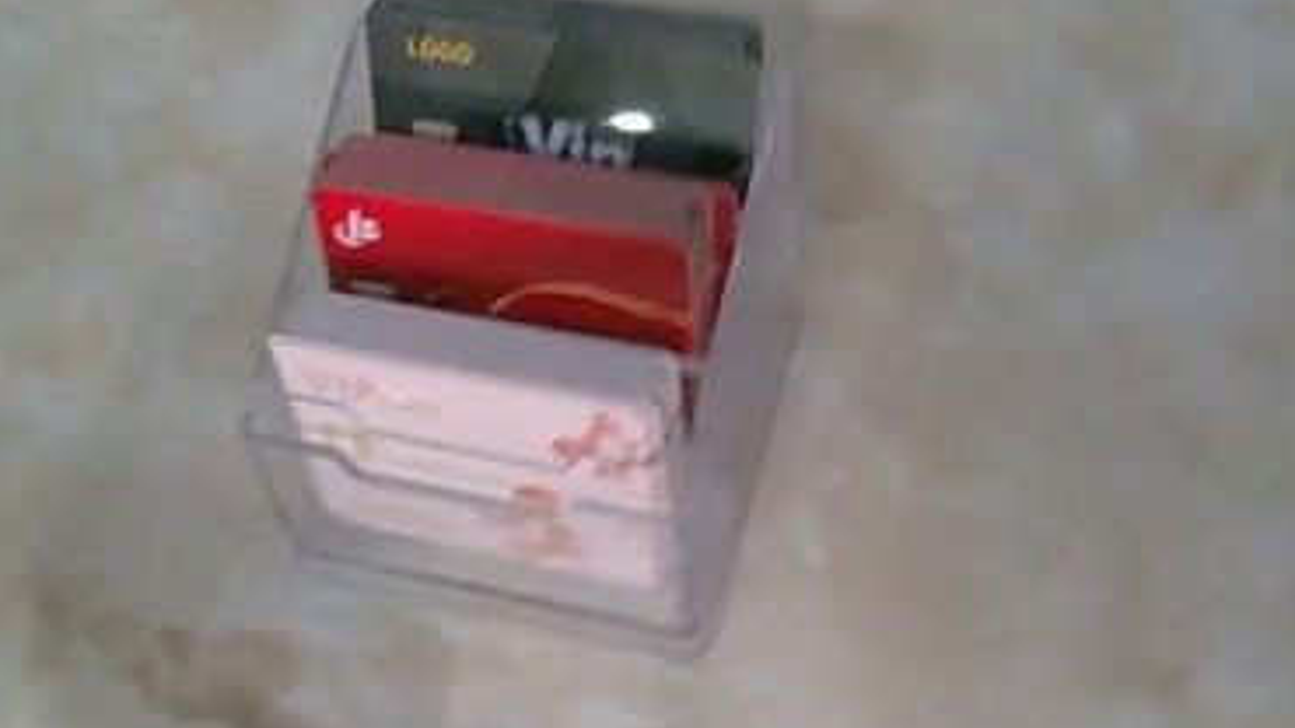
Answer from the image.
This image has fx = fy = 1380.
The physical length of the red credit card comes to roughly 90 millimeters.
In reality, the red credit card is 33 millimeters wide.
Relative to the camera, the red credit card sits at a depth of 283 millimeters.
